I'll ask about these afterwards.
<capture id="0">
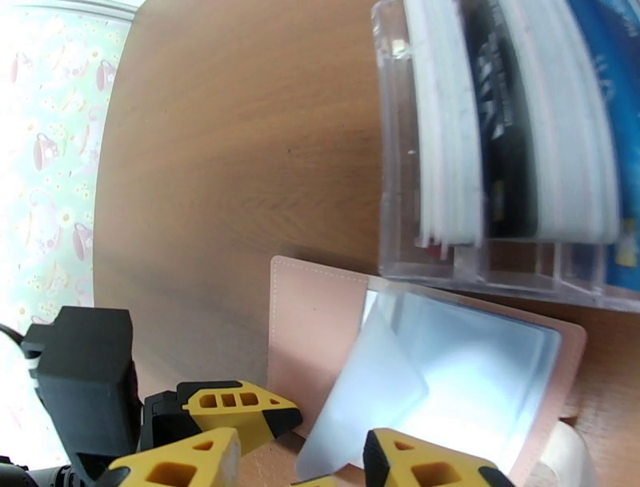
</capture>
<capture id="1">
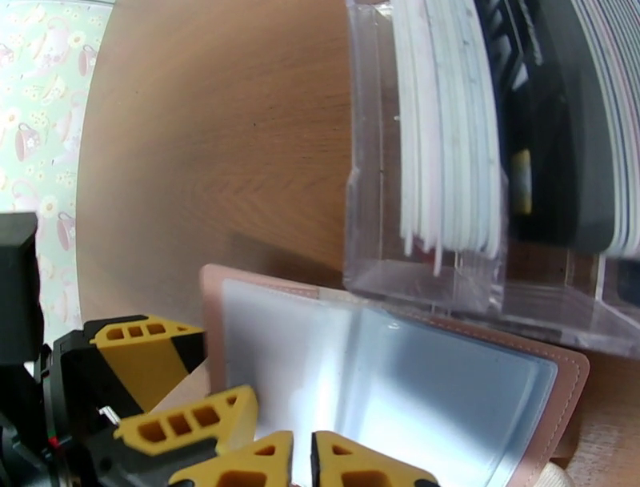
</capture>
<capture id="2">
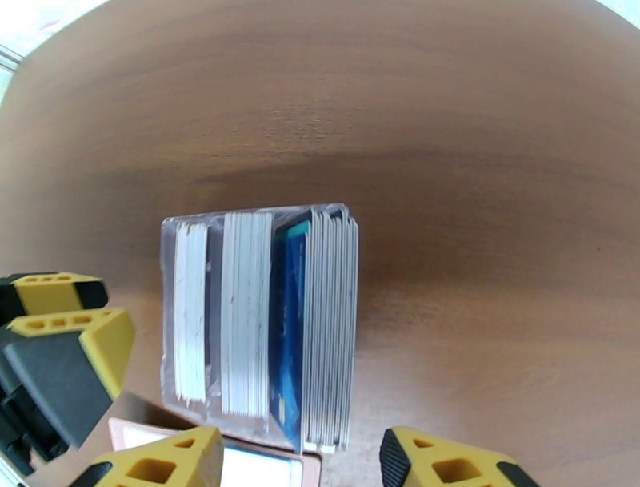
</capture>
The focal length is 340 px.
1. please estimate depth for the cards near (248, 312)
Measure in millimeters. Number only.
137
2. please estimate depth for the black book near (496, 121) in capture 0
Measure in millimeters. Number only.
73
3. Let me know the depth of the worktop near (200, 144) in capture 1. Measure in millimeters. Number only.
184
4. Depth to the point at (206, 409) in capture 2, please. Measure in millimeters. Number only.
150
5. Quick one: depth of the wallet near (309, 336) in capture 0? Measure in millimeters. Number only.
187
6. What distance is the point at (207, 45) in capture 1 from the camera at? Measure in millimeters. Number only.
177
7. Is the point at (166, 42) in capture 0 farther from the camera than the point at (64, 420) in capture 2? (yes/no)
yes
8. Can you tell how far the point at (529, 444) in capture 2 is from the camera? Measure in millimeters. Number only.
169
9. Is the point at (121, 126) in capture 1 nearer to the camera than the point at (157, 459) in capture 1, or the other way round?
point at (157, 459) in capture 1
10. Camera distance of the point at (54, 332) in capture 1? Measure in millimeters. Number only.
467
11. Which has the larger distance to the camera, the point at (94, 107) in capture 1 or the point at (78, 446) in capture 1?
point at (94, 107) in capture 1
